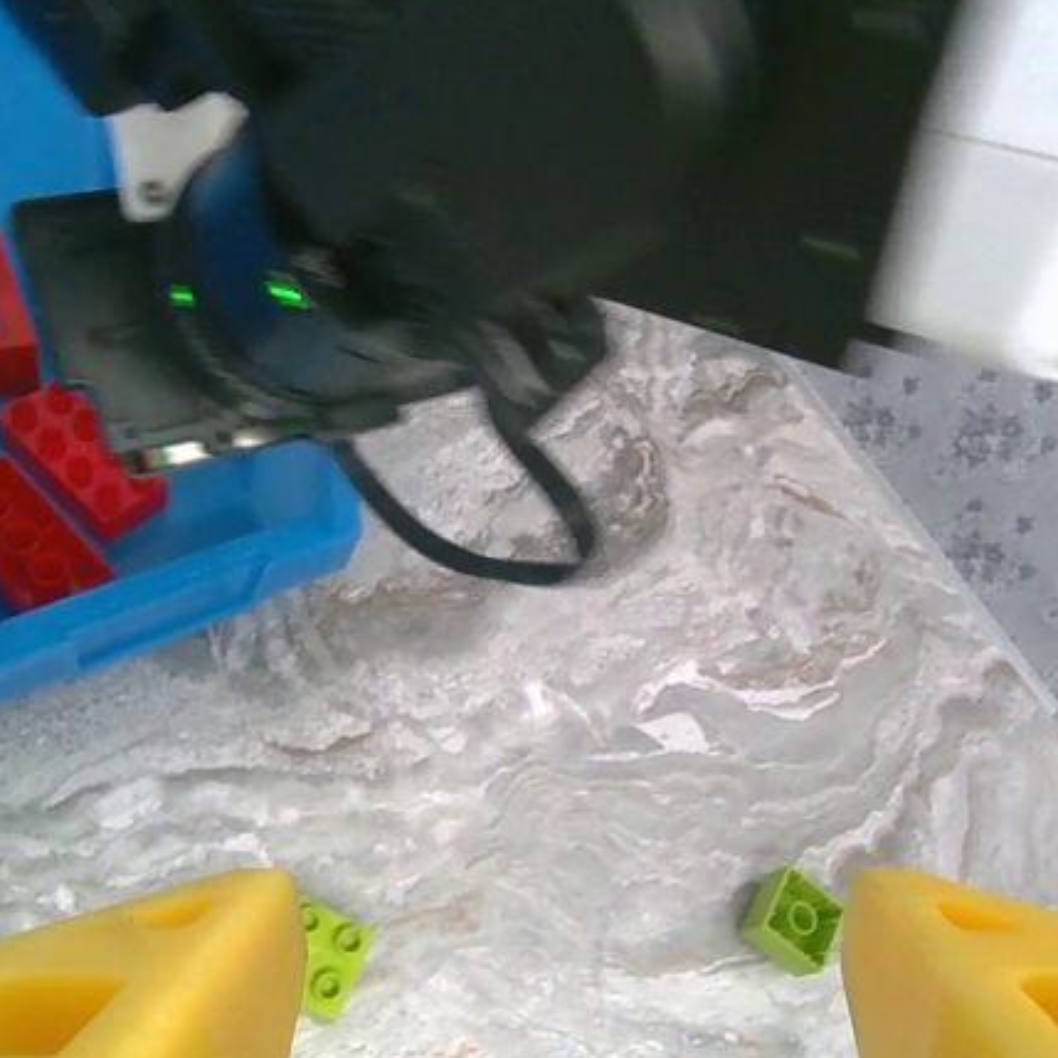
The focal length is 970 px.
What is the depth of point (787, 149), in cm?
10.3
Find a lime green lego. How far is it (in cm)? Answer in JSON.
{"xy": [790, 926], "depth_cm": 40.0}
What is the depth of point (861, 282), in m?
0.108
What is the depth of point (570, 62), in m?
0.094
